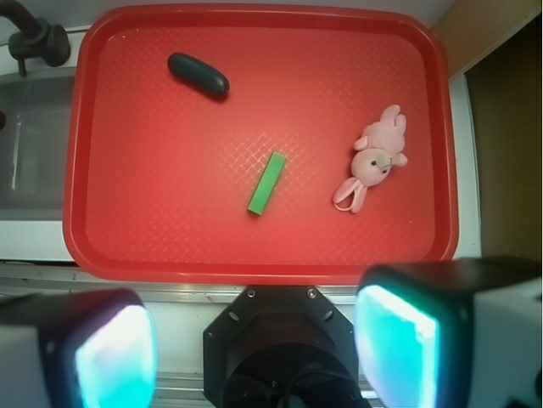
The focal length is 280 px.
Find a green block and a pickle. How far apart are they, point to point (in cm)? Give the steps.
Green block: pixel (265, 182), depth ≈ 27.4 cm
Pickle: pixel (199, 74), depth ≈ 28.5 cm
Difference across the image ≈ 13.2 cm
Depth difference = 28.5 - 27.4 = 1.1 cm
Distance = √(difference across the image² + depth difference²) = √(13.2² + 1.1²) = 13.2 cm
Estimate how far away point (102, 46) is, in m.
0.30
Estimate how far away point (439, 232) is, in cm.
29.4
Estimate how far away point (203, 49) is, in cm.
30.7
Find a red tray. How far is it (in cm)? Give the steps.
Position in the image: (170, 230)
Opposite edges: (69, 144), (453, 144)
Span in the image = 453 - 69 = 384 px
Physical span ≈ 41.3 cm
Distance from the camera = focal length × physical span / span in the image = 280 × 41.3 / 384 = 30.1 cm
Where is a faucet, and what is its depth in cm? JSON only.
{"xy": [35, 38], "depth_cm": 27.1}
